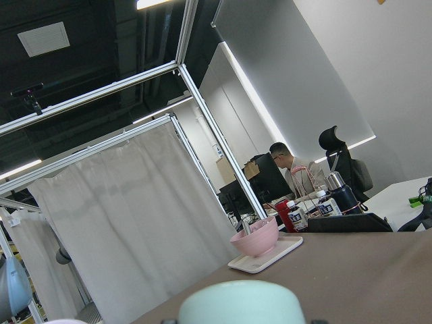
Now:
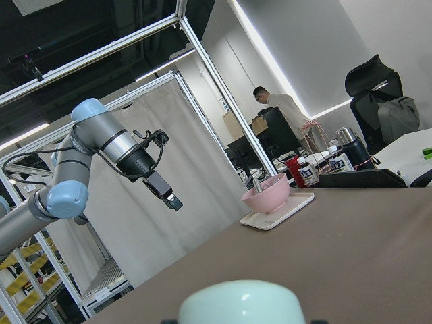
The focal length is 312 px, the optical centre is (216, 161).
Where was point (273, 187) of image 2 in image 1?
[262, 229]
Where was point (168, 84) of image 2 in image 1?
[164, 125]
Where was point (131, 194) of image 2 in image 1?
[118, 233]
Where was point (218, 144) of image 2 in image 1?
[209, 186]
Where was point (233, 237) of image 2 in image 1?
[220, 280]
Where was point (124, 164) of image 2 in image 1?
moved
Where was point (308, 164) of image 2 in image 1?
[298, 208]
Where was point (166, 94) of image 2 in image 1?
[161, 135]
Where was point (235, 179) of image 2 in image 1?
[225, 222]
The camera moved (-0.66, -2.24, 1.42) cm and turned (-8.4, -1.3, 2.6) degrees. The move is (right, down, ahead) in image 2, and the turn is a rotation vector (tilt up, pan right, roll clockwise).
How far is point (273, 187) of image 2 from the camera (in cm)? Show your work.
Match in image 1: (262, 229)
Lens distortion: small
With the camera's turn undone = (262, 229) rotated by (8.4, 1.3, -2.6) degrees = (270, 180)
Shift in y = 180 − 187 = -7 px, too small to triangulate
Estimated depth ≈ 112.3 cm
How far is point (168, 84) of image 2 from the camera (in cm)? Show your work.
Match in image 1: (164, 125)
Lens distortion: small
With the camera's turn undone = (164, 125) rotated by (8.4, 1.3, -2.6) degrees = (167, 80)
Shift in y = 80 − 84 = -4 px, too small to triangulate
Estimated depth ≈ 201.5 cm
